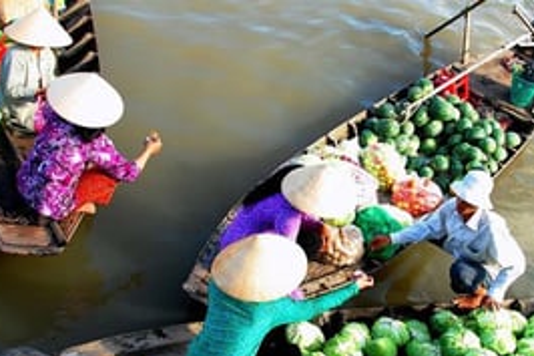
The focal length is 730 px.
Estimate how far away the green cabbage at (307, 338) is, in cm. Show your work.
Endpoints: (285, 335), (325, 336)
Physical span ≈ 26.4 cm
Span in pixels = √((325 − 285)² + (336 − 335)²) = 40 px
Depth = focal length × physical span / span in pixels = 730 × 26.4 / 40 = 481.8 cm
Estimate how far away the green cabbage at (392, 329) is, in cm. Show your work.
Endpoints: (371, 325), (410, 336)
Physical span ≈ 27.3 cm
Span in pixels = √((410 − 371)² + (336 − 325)²) = 41 px
Depth = focal length × physical span / span in pixels = 730 × 27.3 / 41 = 486.1 cm
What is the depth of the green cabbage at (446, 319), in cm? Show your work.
Endpoints: (431, 327), (459, 316)
Physical span ≈ 21.4 cm
Span in pixels = √((459 − 431)² + (327 − 316)²) = 30 px
Depth = focal length × physical span / span in pixels = 730 × 21.4 / 30 = 520.7 cm
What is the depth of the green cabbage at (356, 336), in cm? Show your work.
Endpoints: (344, 324), (369, 339)
Physical span ≈ 20.1 cm
Span in pixels = √((369 − 344)² + (339 − 324)²) = 29 px
Depth = focal length × physical span / span in pixels = 730 × 20.1 / 29 = 506.0 cm
